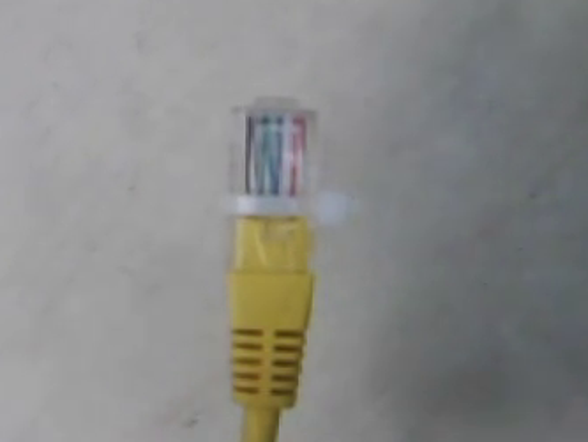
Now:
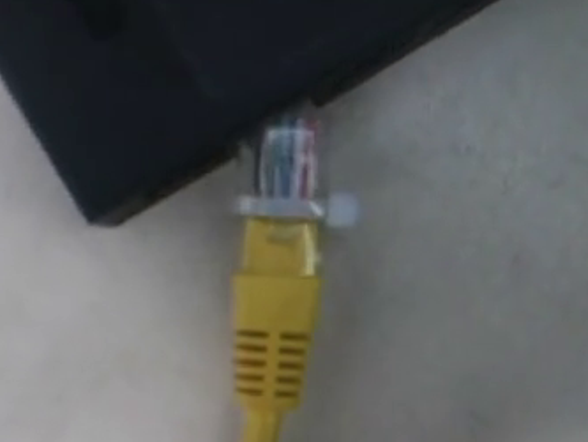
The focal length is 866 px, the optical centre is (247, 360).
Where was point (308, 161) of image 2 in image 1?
moved
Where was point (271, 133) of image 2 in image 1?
moved
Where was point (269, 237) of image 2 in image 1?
moved
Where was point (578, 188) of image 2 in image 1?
out of view
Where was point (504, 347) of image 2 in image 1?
out of view
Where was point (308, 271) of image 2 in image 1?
moved
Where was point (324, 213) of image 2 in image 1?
moved
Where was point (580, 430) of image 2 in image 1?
out of view
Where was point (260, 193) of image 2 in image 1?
moved
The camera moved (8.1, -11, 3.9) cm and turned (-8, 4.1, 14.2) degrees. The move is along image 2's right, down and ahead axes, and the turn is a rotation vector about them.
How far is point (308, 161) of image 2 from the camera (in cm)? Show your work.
In image 1: it moved, so can't triangulate
Depth ≈ 10.3 cm
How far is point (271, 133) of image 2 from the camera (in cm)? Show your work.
In image 1: it moved, so can't triangulate
Depth ≈ 10.2 cm
